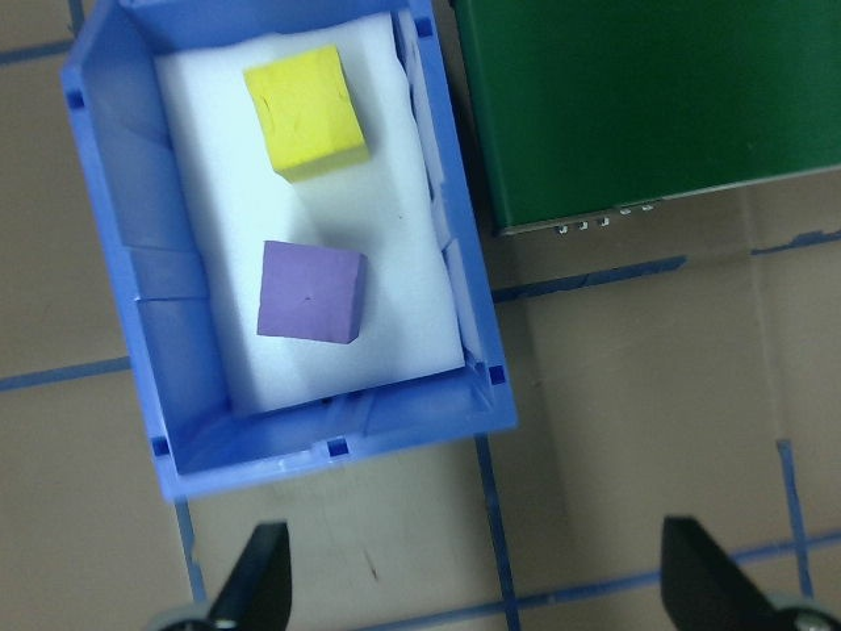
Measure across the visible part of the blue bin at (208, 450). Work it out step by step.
Physical size ≈ 19.0 cm
Edge pixels: (106, 257), (464, 182)
Size in pixels = sqrt((464 - 106)^2 + (257 - 182)^2) = 366 px
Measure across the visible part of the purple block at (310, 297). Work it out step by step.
Physical size ≈ 5.5 cm
Edge pixels: (307, 338), (316, 247)
Size in pixels = sqrt((316 - 307)^2 + (338 - 247)^2) = 91 px
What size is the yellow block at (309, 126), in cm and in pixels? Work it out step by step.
Physical size ≈ 6.9 cm
Edge pixels: (289, 58), (323, 171)
Size in pixels = sqrt((323 - 289)^2 + (171 - 58)^2) = 118 px
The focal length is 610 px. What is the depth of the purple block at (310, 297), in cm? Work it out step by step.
Depth = focal length * physical size / size in pixels = 610 * 5.5 / 91 = 36.9 cm
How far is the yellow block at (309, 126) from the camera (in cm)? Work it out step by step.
Depth = focal length * physical size / size in pixels = 610 * 6.9 / 118 = 35.7 cm
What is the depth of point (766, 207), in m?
0.45
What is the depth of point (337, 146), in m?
0.37
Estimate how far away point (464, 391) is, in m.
0.37
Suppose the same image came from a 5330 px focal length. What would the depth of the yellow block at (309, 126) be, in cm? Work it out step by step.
Depth = focal length * physical size / size in pixels = 5330 * 6.9 / 118 = 311.7 cm
